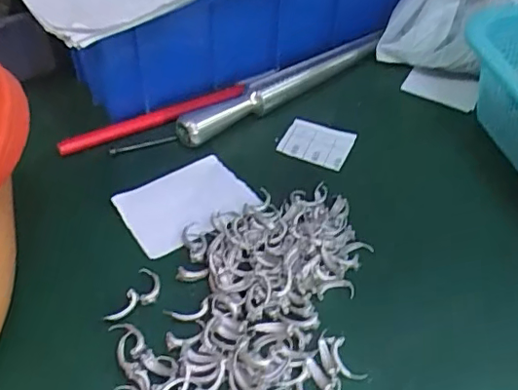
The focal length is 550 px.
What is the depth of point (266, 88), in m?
0.401
